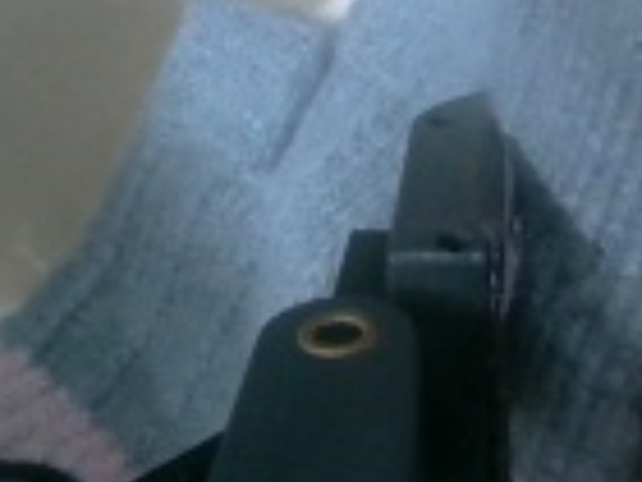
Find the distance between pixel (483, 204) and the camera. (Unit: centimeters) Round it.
8cm

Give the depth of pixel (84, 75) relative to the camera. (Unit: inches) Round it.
8in

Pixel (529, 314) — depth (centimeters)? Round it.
9cm

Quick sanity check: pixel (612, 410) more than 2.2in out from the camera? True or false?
True

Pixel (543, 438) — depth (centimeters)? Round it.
9cm

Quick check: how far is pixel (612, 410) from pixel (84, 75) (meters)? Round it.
0.15m

